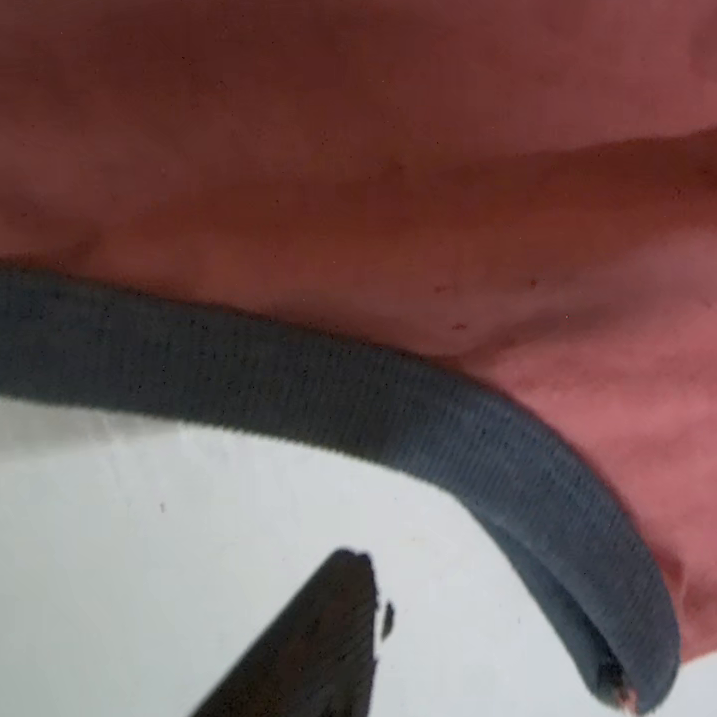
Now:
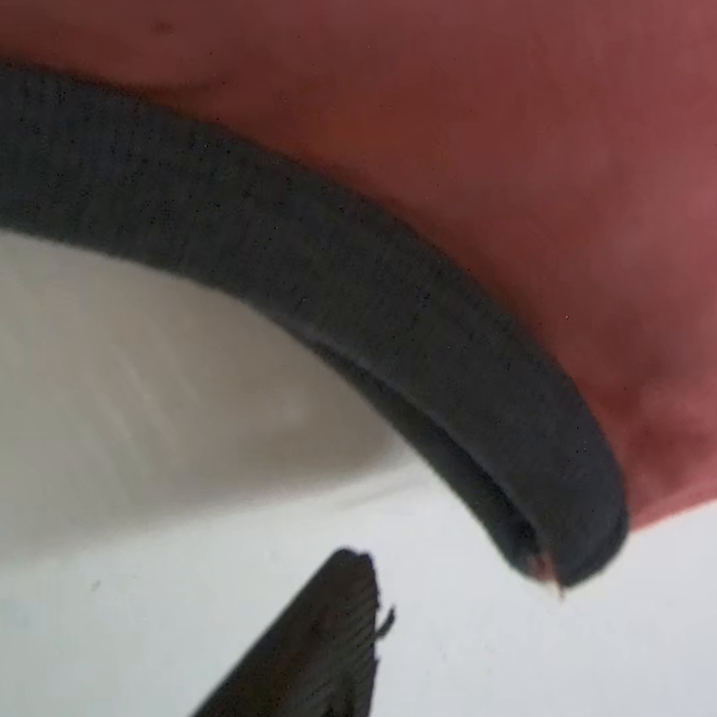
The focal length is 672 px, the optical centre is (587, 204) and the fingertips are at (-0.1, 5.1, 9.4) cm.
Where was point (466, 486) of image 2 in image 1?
[569, 631]
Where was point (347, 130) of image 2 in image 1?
[536, 382]
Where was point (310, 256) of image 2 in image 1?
[505, 471]
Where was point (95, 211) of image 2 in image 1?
[391, 440]
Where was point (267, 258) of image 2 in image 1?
[481, 470]
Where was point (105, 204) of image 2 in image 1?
[398, 436]
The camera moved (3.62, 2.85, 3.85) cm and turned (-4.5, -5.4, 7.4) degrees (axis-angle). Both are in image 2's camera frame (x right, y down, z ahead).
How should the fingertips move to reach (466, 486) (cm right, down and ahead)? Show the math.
In image 1: (569, 631)
Lens distortion: small
Corrected for the turn = (569, 631) rotated by (4.5, 5.4, -7.4) degrees = (681, 557)
Shift in x = 681 - 466 = 215 px
Pixels from centre = 681 - 587 = 94 px
Depth = (focal length · move right - pixels from centre · move ahead) / shift = (672 · 3.62 - 94 · 3.85) / 215 = (2432.64 - 361.9) / 215 = 2070.74 / 215 = 9.6 cm
Right of the camera ≈ -1.7 cm
Down from the camera ≈ 3.8 cm
From the fingertips = (right, down, depth) - fingertips = (-1.7, 3.8, 9.6) - (-0.1, 5.1, 9.4) = (-1.6, -1.3, 0.2) cm
Would the fingertips close on that exact spot? maybe
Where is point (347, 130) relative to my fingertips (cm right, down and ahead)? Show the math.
In image 1: (536, 382)
Lens distortion: small
Corrected for the turn = (536, 382) rotated by (4.5, 5.4, -7.4) degrees = (619, 327)
Shift in x = 619 - 347 = 272 px
Pixels from centre = 619 - 587 = 32 px
Depth = (focal length · move right - pixels from centre · move ahead) / shift = (672 · 3.62 - 32 · 3.85) / 272 = (2432.64 - 123.2) / 272 = 2309.44 / 272 = 8.5 cm
Right of the camera = (x - centre x) · depth / focal length = (347 - 587) · 8.5 / 672 = -3.0 cm
Down from the camera = (y - centre y) · depth / focal length = (130 - 204) · 8.5 / 672 = -0.9 cm
From the fingertips = (right, down, depth) - fingertips = (-3.0, -0.9, 8.5) - (-0.1, 5.1, 9.4) = (-2.9, -6.0, -0.9) cm
Would the fingertips close on that exact spot? no
